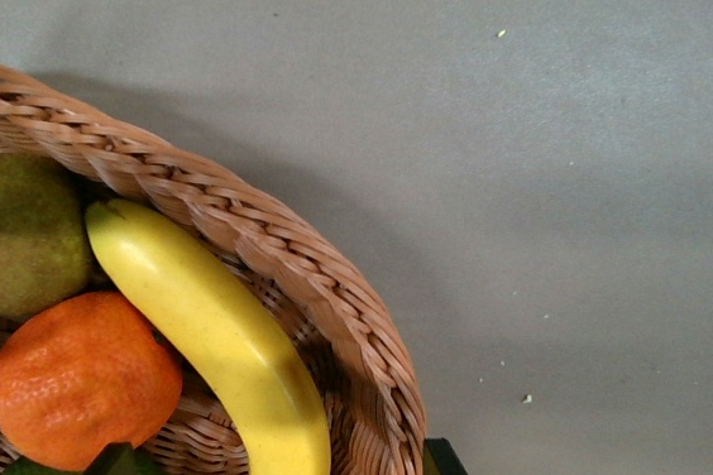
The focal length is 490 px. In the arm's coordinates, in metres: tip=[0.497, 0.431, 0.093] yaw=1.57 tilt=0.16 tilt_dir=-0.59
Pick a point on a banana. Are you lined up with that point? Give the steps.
Banana: at (226, 364)
Where the gripper would land: (292, 395)
Gap right in the picture ≈ -0.027 m
Gap up in the picture ≈ 0.013 m
Picture right, in the arm's axes = (cos(yaw), sin(yaw)) = (cos(1.57), sin(1.57)) = (0.001, 1.000)
Picture up, in the arm's axes = (-sin(yaw), cos(yaw)) = (-1.000, 0.001)
Move = gap right · picture right + gap up · picture up = -0.027 · (0.001, 1.000) + 0.013 · (-1.000, 0.001) = (-0.013, -0.027) m
New position = tip + move = (0.497, 0.431) + (-0.013, -0.027) = (0.484, 0.404) m
Length of the move = √((-0.013)² + (-0.027)²) = 0.030 m
Lined up (within 0.02 m)? 0.030 ≥ 0.02, so no
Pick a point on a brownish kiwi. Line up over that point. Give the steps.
Brownish kiwi: at (15, 231)
Where the gripper would land: (292, 395)
Gap right in the picture ≈ -0.106 m
Gap up in the picture ≈ 0.068 m
Picture right, in the arm's axes = (cos(yaw), sin(yaw)) = (cos(1.57), sin(1.57)) = (0.001, 1.000)
Picture up, in the arm's axes = (-sin(yaw), cos(yaw)) = (-1.000, 0.001)
Move = gap right · picture right + gap up · picture up = -0.106 · (0.001, 1.000) + 0.068 · (-1.000, 0.001) = (-0.068, -0.106) m
New position = tip + move = (0.497, 0.431) + (-0.068, -0.106) = (0.429, 0.325) m
Length of the move = √((-0.068)² + (-0.106)²) = 0.126 m
Lined up before moving (within 0.02 m)? 0.126 ≥ 0.02, so no
